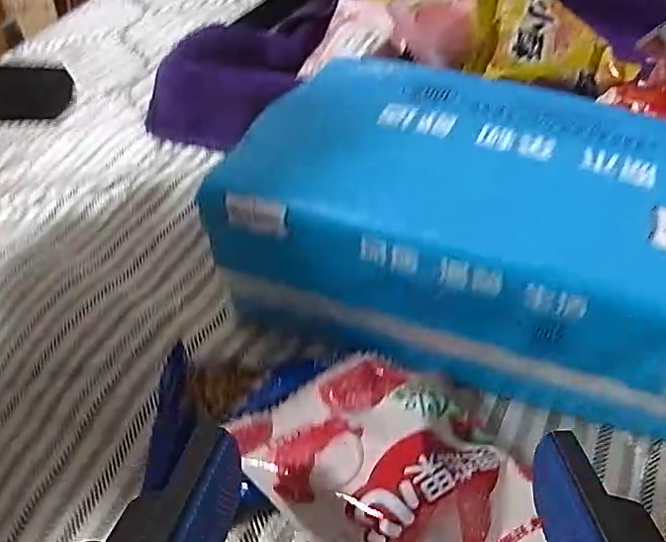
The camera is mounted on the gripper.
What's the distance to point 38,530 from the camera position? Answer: ~0.150 meters
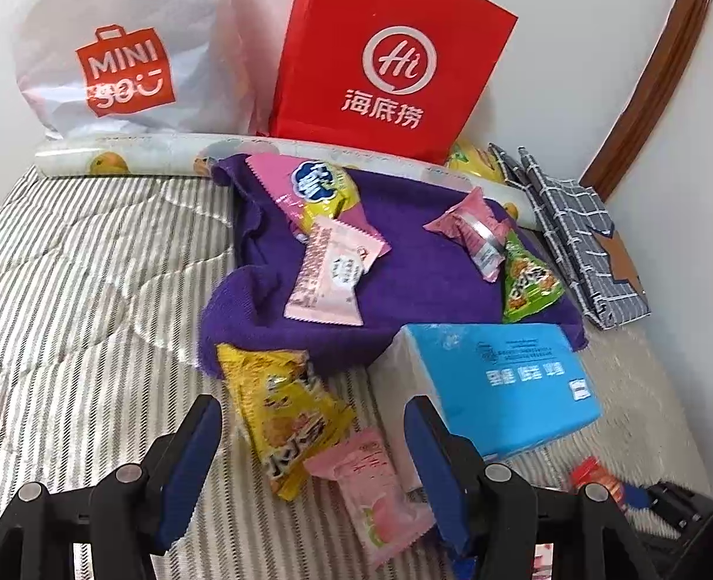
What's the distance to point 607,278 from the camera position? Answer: ~0.463 meters
